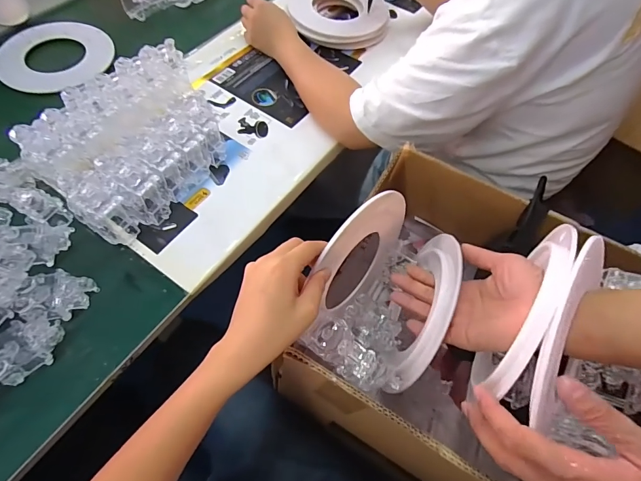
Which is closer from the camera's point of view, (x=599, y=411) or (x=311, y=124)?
(x=599, y=411)

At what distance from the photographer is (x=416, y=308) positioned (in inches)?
16.51

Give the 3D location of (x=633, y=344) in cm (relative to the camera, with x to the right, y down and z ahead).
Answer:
(22.6, 7.5, 28.2)

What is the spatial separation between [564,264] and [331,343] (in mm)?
208

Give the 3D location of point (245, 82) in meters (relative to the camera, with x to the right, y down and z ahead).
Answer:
(-0.134, -0.280, 0.653)

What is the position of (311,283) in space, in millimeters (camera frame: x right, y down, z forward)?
(-9, 37, 322)

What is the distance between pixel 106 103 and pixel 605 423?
608 millimetres

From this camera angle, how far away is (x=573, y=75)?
455 millimetres

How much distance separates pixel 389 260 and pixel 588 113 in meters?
0.335

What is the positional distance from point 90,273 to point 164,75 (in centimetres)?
29.3

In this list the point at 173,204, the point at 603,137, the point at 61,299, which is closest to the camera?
the point at 61,299

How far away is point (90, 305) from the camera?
1.422 ft

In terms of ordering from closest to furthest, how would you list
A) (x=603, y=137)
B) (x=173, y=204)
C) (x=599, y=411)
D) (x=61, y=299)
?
(x=599, y=411)
(x=61, y=299)
(x=173, y=204)
(x=603, y=137)

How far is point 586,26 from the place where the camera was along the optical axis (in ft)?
1.370

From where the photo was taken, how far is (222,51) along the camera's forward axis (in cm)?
66.4

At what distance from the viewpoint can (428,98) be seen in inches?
18.94

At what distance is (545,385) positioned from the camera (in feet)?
0.924

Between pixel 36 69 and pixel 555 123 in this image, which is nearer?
pixel 555 123

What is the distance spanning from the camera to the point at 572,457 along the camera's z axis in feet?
0.840

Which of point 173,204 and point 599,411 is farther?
point 173,204

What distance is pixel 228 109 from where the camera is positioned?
0.612 m

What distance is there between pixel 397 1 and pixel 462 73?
1.674 ft

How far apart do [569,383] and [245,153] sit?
0.484 m
